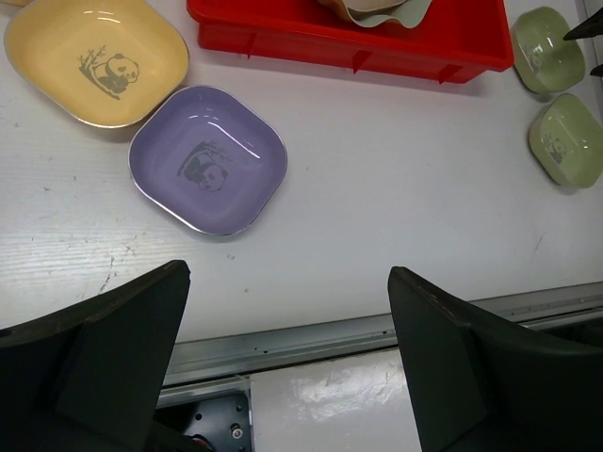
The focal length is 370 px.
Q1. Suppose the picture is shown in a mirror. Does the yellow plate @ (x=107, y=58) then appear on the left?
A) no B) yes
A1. A

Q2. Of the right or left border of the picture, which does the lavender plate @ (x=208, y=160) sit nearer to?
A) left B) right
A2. A

